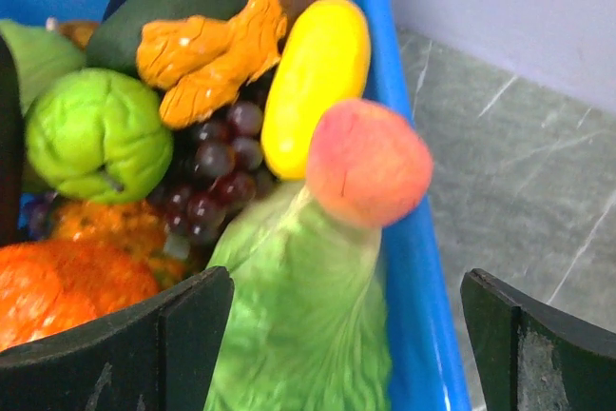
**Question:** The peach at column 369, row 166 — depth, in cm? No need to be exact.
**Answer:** 19 cm

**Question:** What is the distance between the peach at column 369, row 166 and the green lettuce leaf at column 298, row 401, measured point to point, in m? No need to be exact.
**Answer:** 0.11 m

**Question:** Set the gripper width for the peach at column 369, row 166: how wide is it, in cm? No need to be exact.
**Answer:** 6 cm

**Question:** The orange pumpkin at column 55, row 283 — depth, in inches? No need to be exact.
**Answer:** 7 in

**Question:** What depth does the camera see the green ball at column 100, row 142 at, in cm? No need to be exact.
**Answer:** 19 cm

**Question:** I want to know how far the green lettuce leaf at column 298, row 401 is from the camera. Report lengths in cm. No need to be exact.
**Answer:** 19 cm

